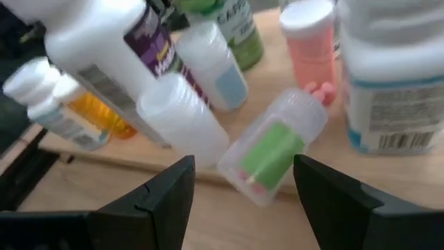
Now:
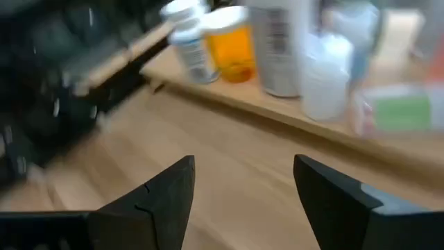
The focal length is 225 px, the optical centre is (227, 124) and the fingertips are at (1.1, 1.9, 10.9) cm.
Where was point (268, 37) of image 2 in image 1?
[103, 96]
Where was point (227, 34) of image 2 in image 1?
[82, 96]
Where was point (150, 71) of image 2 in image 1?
[50, 147]
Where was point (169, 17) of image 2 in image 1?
[12, 95]
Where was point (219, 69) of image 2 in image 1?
[105, 129]
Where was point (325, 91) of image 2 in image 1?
[195, 133]
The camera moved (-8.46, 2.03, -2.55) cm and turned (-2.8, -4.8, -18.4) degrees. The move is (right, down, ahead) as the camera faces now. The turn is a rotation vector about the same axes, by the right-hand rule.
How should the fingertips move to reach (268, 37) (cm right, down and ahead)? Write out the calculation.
Same point in image 1: (103, 96)
Lens distortion: small
With the camera's turn undone = (103, 96) rotated by (2.8, 4.8, 18.4) degrees = (141, 52)
Parallax in x = 141 - 268 = -127 px
Pixels from centre = 141 - 227 = -86 px
Depth = (focal length * move right - pixels from centre * move ahead) / parallax = (225 * (-8.46) - (-86) * (-2.55)) / (-127) = (-1903.5 - 219.3) / (-127) = -2122.8 / (-127) = 16.7 cm
Right of the camera = (x - centre x) * depth / focal length = (268 - 227) * 16.7 / 225 = 3.0 cm
Down from the camera = (y - centre y) * depth / focal length = (37 - 124) * 16.7 / 225 = -6.5 cm
Offset = (right, down, depth) - fingertips = (3.0, -6.5, 16.7) - (1.1, 1.9, 10.9) = (1.9, -8.4, 5.8) cm
Is that point where the fingertips would close? no
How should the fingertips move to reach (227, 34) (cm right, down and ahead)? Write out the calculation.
Same point in image 1: (82, 96)
Lens distortion: small
With the camera's turn undone = (82, 96) rotated by (2.8, 4.8, 18.4) degrees = (123, 46)
Parallax in x = 123 - 227 = -104 px
Pixels from centre = 123 - 227 = -104 px
Depth = (focal length * move right - pixels from centre * move ahead) / parallax = (225 * (-8.46) - (-104) * (-2.55)) / (-104) = (-1903.5 - 265.2) / (-104) = -2168.7 / (-104) = 20.9 cm
Right of the camera = (x - centre x) * depth / focal length = (227 - 227) * 20.9 / 225 = 0.0 cm
Down from the camera = (y - centre y) * depth / focal length = (34 - 124) * 20.9 / 225 = -8.4 cm
Offset = (right, down, depth) - fingertips = (0.0, -8.4, 20.9) - (1.1, 1.9, 10.9) = (-1.1, -10.3, 10.0) cm
Is that point where the fingertips would close? no
